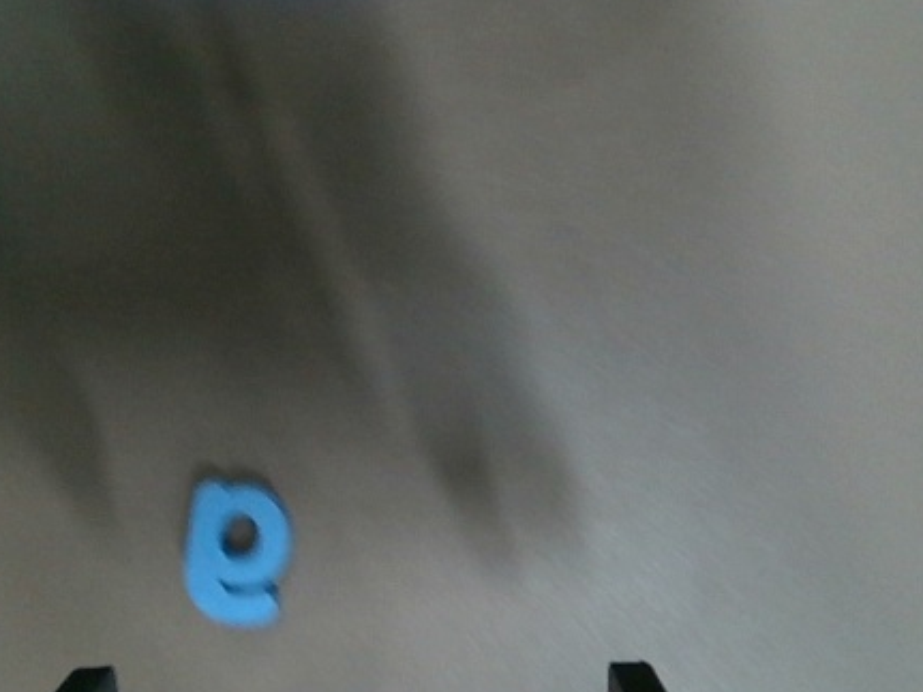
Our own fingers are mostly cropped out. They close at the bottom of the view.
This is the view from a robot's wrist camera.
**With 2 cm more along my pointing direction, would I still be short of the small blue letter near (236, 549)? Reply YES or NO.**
YES

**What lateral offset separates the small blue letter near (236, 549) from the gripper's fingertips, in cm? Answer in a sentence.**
The side offset from the fingertips to the small blue letter near (236, 549) works out to 3.4 cm to the left.

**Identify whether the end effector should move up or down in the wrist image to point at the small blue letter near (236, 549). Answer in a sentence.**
For pointing at the small blue letter near (236, 549), the required shift in the wrist image is up.

